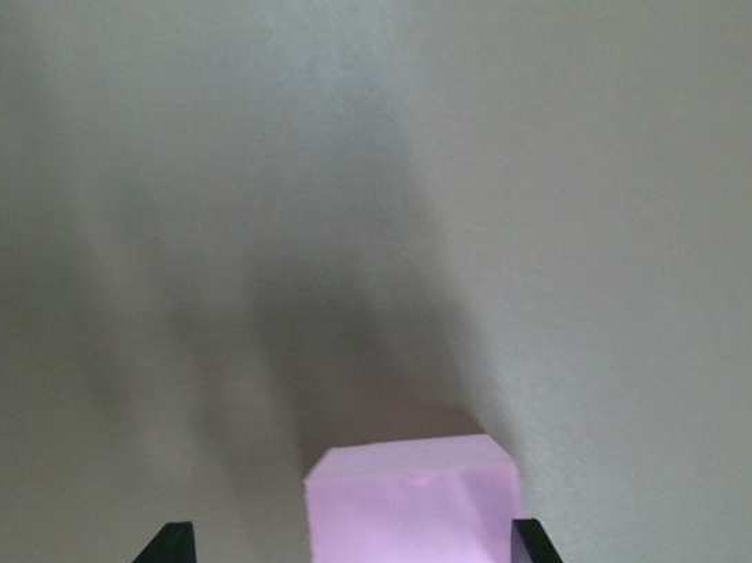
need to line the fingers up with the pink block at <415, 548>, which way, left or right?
right
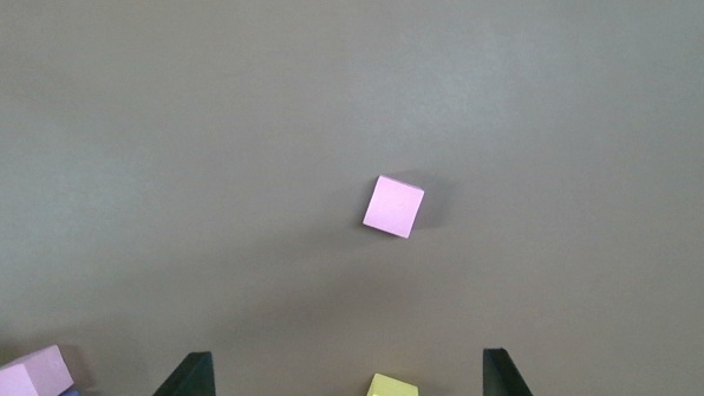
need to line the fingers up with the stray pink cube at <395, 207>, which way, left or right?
right
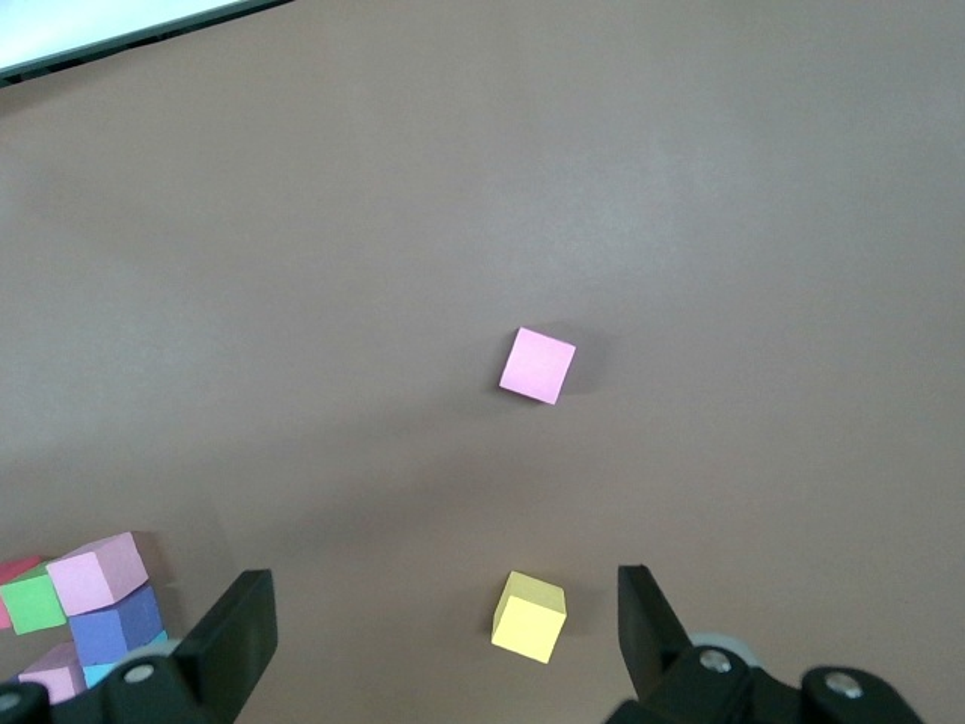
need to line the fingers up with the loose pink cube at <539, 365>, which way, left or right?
right
